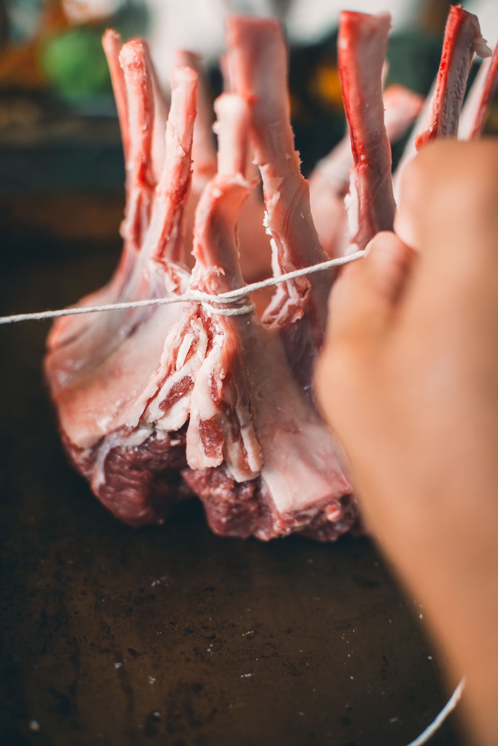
What's the extra depth of the exposed rib bone near (367,123) beyond the point at (431,244)? Tell me briefly.
=> My estimate is 0.038m.
What's the extra depth of the point at (12,637) beyond the point at (425,274)? Tell me briefly.
=> My estimate is 0.052m.
So how far away from us is the point at (258,617) in this picture? Tell me briefly.
=> The depth is 0.284m.
